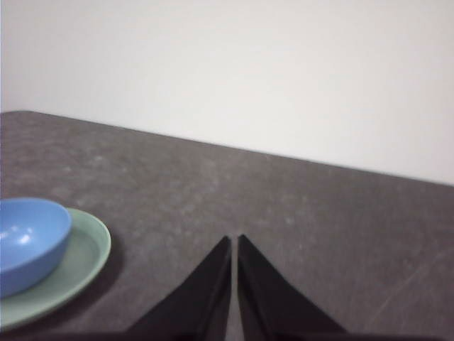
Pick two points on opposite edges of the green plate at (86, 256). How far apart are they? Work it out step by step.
True span ≈ 14.8 cm
Opposite edges: (22, 324), (98, 219)
Span in pixels = √((98 - 22)² + (324 - 219)²) = 130 px
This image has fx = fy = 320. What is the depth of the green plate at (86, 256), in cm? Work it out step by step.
Distance from the camera = focal length × true span / span in pixels = 320 × 14.8 / 130 = 36.4 cm
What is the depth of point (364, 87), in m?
0.643
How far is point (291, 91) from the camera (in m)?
0.686
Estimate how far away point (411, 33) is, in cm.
58.5
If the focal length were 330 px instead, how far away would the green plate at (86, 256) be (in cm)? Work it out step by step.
Distance from the camera = focal length × true span / span in pixels = 330 × 14.8 / 130 = 37.6 cm
